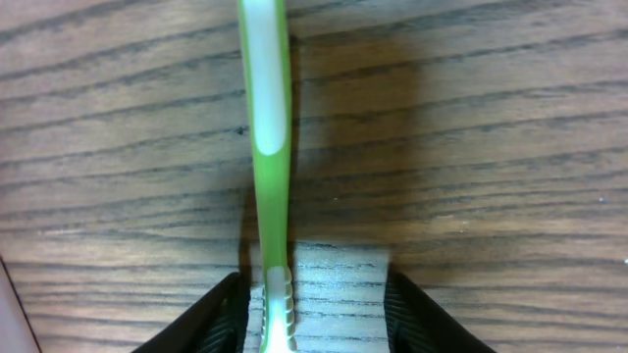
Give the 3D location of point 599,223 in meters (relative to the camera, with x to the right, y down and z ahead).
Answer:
(0.078, 0.013, 0.085)

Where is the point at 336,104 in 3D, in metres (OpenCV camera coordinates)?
(0.006, -0.018, 0.079)

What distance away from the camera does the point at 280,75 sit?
0.07 meters

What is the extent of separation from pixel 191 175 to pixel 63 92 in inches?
1.53

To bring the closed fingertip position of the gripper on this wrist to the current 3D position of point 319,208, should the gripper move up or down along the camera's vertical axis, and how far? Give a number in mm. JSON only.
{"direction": "up", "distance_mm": 26}

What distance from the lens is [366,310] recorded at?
0.10 meters

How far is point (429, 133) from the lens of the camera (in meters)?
0.08

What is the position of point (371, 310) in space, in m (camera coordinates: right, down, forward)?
(0.019, 0.043, 0.100)

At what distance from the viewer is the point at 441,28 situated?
7.2 centimetres

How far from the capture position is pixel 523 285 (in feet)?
0.31

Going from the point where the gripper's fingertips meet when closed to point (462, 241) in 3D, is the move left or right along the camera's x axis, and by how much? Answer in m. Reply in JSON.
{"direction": "right", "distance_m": 0.043}

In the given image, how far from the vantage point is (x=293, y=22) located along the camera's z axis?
7.3cm

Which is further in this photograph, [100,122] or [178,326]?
[100,122]

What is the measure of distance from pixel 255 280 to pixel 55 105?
0.243ft

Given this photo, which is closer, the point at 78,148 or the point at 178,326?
the point at 178,326

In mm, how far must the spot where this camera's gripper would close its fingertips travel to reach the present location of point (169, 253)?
45

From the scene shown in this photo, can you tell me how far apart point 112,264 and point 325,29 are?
95mm

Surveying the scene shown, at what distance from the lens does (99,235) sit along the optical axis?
0.320ft

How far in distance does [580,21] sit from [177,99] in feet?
0.31

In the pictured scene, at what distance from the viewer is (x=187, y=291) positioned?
103 mm

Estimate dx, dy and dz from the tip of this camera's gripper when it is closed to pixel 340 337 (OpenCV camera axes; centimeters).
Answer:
(1.0, 1.9, 1.0)

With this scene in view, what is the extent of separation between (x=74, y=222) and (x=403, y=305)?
0.322ft

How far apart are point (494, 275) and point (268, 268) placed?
0.07 meters

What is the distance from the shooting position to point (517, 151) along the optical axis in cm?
8.0

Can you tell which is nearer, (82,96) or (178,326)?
(178,326)
